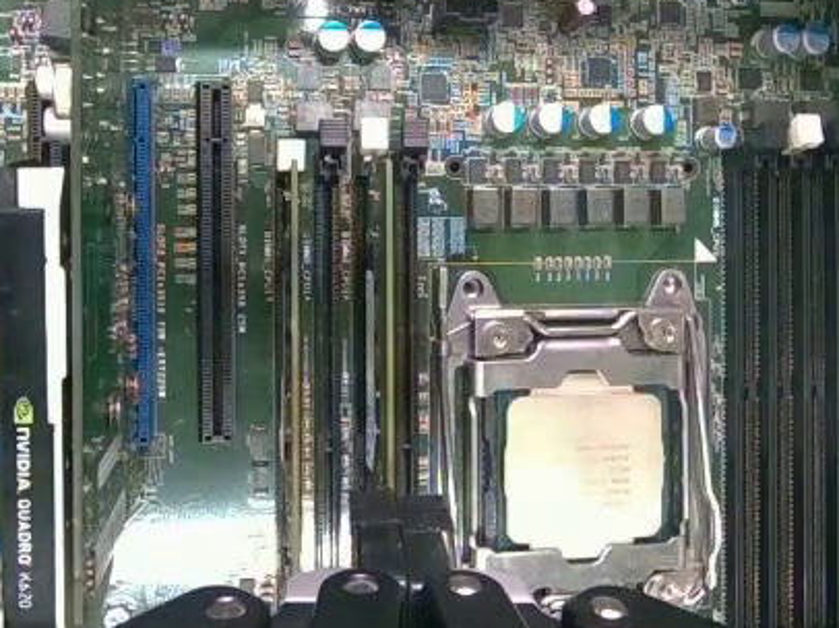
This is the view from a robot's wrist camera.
If the processor at (581, 461) were moved to the other side of the ram stick at (387, 331), which way would it travel in the picture, right or left?

left

If the arm must grab whichever item is horizontally nearer the left edge of the image, which does it take, the processor at (581, 461) or the ram stick at (387, 331)?

the ram stick

If pixel rows were numbered from the bottom of the photo upward, which of the processor at (581, 461) or the ram stick at (387, 331) would sit on a lower-numbered row?

the processor

